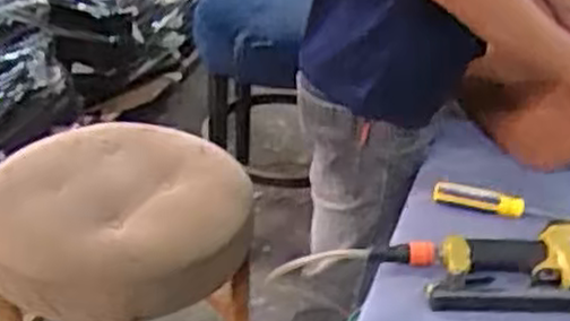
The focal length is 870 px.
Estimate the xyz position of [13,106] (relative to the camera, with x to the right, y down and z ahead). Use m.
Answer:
(-0.698, -0.136, 2.284)

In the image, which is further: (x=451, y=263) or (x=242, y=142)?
(x=242, y=142)

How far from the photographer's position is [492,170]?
1226 mm

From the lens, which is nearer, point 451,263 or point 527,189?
point 451,263

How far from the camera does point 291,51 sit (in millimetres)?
1982

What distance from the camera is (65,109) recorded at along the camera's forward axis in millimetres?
2744

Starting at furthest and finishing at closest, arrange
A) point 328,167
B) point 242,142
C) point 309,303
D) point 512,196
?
point 242,142 → point 309,303 → point 328,167 → point 512,196

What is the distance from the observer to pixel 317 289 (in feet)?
4.464

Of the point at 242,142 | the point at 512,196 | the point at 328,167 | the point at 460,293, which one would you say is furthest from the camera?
the point at 242,142

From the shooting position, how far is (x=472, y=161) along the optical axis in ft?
4.057

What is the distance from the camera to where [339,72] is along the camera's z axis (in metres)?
1.282

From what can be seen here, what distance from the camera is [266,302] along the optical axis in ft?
7.077

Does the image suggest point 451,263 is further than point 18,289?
No

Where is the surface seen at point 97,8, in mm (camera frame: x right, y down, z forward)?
(-569, -462, 2716)

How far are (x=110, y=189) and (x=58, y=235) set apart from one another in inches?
6.27

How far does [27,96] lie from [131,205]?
0.916 metres

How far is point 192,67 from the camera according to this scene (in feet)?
9.282

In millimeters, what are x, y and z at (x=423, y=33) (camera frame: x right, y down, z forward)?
(179, -164, 1122)

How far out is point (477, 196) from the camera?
3.639ft

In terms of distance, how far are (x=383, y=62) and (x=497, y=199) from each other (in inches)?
9.94

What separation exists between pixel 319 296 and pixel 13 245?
0.499 meters

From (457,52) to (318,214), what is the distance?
1.094 ft

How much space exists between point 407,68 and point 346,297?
0.384m
